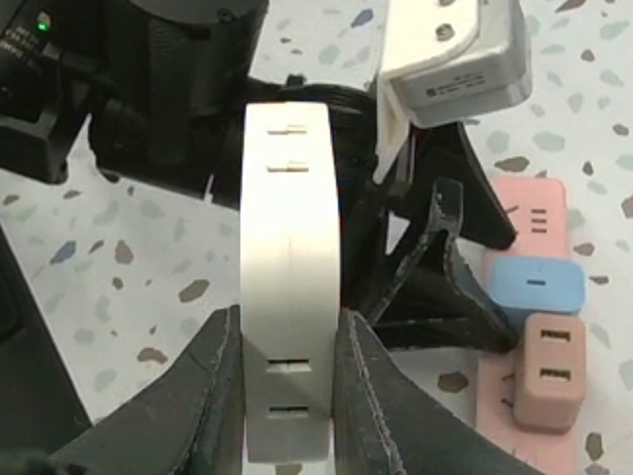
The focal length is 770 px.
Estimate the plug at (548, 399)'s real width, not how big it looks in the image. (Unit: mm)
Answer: The breadth of the plug at (548, 399) is about 29 millimetres.
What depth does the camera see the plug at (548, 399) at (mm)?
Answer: The estimated depth of the plug at (548, 399) from the camera is 332 millimetres.
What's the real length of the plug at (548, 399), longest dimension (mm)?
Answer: End to end, the plug at (548, 399) spans about 53 millimetres.
